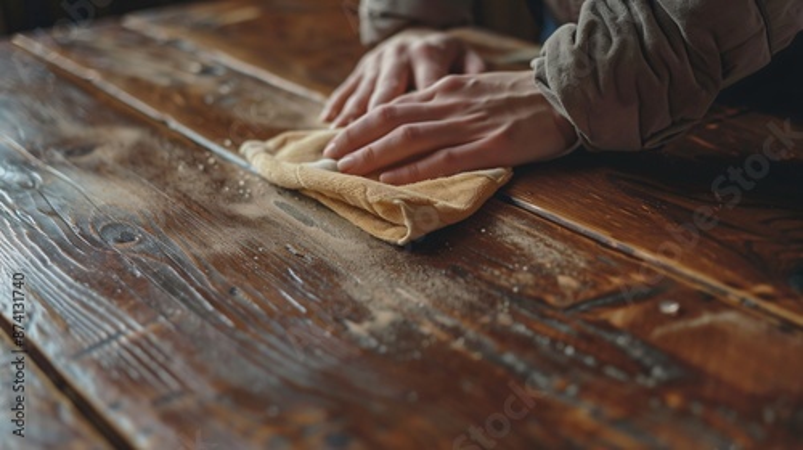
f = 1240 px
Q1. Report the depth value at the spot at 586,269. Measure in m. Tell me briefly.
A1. Roughly 0.800 m.

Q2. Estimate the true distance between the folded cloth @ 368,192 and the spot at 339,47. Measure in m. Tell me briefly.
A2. Roughly 0.413 m.

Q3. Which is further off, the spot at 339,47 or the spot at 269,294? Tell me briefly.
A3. That would be the spot at 339,47.

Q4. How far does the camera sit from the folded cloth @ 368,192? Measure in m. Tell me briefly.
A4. Estimated at 0.855 m.

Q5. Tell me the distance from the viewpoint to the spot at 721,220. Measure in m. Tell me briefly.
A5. It's 0.840 m away.

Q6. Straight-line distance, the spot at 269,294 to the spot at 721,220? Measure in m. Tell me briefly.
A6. I get 0.310 m.

